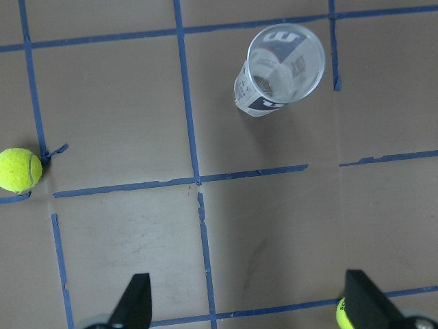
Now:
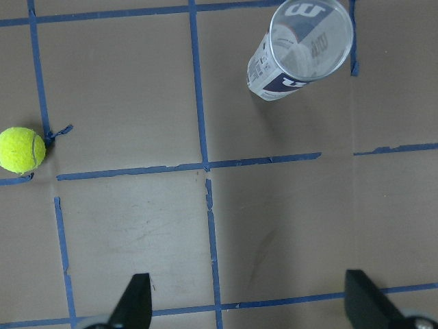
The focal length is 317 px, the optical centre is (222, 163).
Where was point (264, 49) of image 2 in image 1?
[244, 74]
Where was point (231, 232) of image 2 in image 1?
[224, 243]
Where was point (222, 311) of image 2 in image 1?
[217, 321]
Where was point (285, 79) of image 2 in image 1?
[264, 101]
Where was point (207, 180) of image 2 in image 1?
[199, 194]
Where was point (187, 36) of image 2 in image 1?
[176, 57]
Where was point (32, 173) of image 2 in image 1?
[30, 191]
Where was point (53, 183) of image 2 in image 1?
[50, 200]
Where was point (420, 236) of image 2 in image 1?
[407, 242]
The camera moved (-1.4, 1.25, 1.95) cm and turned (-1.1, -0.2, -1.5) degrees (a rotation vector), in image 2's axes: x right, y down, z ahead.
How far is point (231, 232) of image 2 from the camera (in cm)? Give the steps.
Match in image 1: (224, 243)
Lens distortion: small
Without the rotation = (224, 243) rotated by (1.1, 0.2, 1.5) degrees = (223, 237)
Disparity in x = 223 − 231 = -8 px, too small to triangulate
Estimated depth ≈ 51.5 cm
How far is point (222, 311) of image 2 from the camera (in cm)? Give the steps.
Match in image 1: (217, 321)
Lens distortion: small
Without the rotation = (217, 321) rotated by (1.1, 0.2, 1.5) degrees = (214, 313)
Disparity in x = 214 − 222 = -8 px, too small to triangulate
Estimated depth ≈ 52.8 cm
